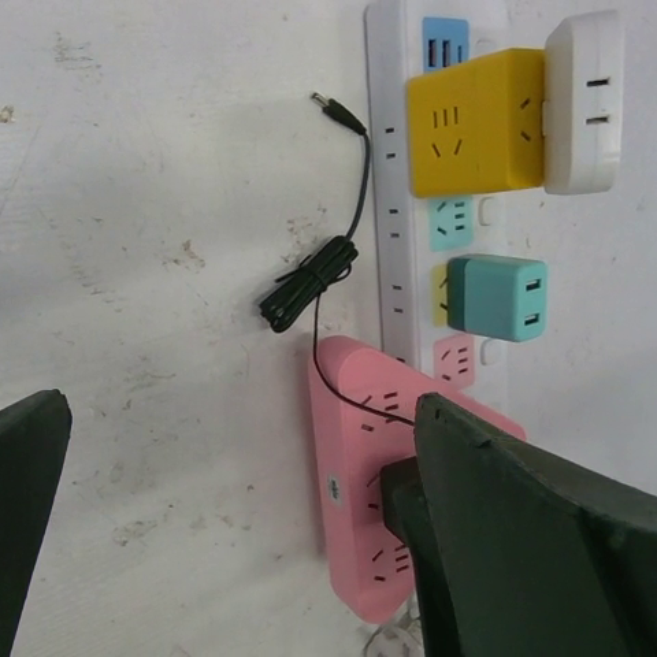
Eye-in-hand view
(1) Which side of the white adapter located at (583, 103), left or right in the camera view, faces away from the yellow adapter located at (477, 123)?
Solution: right
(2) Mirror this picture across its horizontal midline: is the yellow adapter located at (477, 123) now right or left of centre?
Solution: right
